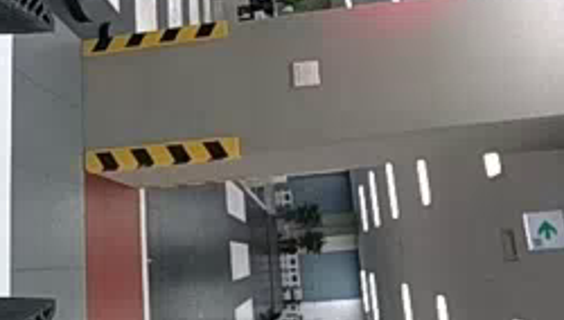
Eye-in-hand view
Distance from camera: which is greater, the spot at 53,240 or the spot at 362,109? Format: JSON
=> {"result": "spot at 362,109"}
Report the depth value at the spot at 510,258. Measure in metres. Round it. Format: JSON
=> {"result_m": 4.1}
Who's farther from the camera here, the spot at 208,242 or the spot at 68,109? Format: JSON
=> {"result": "spot at 208,242"}
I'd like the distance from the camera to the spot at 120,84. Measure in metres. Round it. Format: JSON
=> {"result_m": 2.5}
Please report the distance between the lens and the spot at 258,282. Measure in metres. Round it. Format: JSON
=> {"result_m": 9.7}
